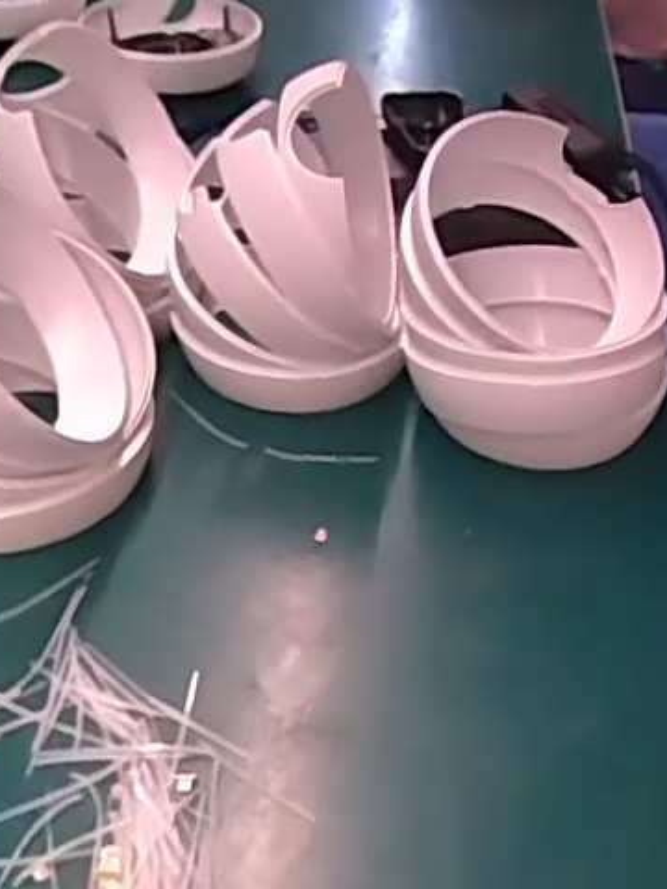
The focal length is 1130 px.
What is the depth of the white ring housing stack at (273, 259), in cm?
50.9
